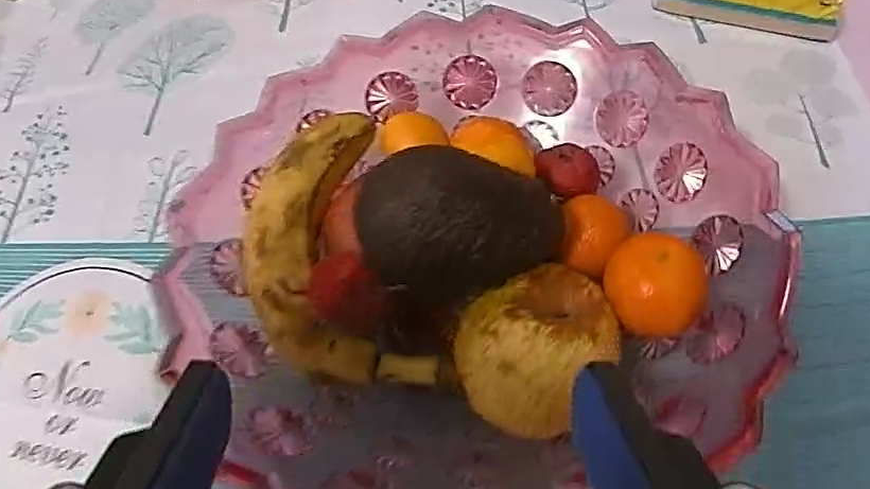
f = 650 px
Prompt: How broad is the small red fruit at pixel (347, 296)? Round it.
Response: Best guess: 3cm.

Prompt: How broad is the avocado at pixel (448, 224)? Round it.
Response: Best guess: 7cm.

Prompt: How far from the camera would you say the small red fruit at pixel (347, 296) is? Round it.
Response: Looks like 25cm.

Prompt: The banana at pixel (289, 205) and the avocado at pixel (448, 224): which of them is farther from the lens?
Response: The banana, I'd say.

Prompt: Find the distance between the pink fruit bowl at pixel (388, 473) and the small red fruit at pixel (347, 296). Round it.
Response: ~7cm

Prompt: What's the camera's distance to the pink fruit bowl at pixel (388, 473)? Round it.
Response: The depth is 24cm.

